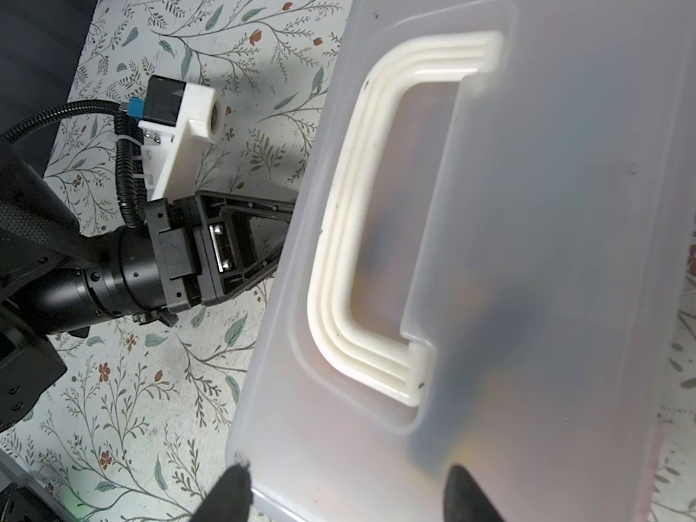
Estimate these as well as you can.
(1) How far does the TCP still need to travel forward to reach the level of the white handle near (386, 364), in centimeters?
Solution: 5.3 cm
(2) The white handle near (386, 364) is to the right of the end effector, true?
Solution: yes
